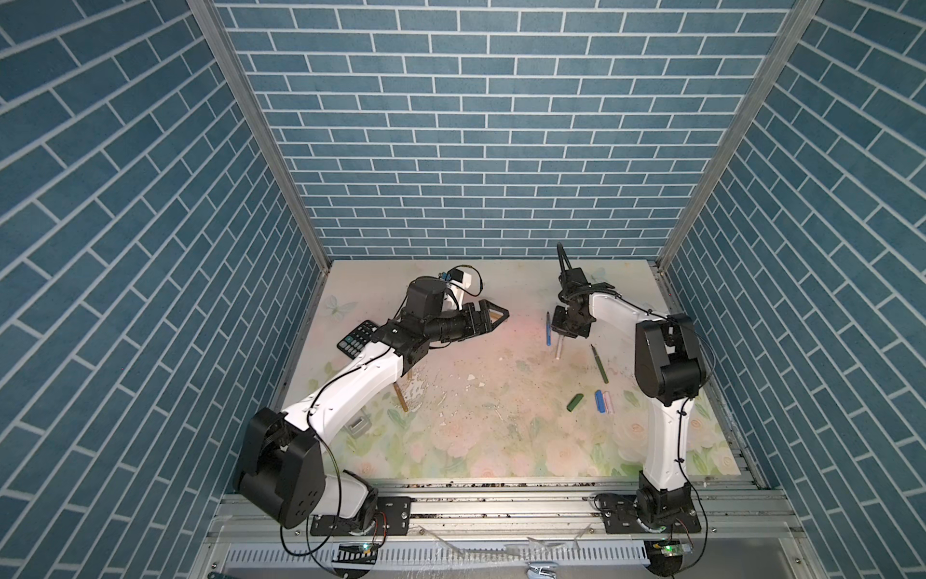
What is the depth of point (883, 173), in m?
0.587
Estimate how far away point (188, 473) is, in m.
0.685
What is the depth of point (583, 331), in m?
0.943
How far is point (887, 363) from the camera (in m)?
0.583
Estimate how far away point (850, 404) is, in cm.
63.9
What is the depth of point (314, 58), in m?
0.789
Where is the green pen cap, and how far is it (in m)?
(578, 397), 0.923 m
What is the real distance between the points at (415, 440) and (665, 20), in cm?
107.5
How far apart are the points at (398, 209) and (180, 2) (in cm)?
60.5
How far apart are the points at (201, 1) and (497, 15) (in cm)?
57.8
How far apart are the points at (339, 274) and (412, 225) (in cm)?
31.8
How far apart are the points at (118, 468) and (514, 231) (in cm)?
102.8
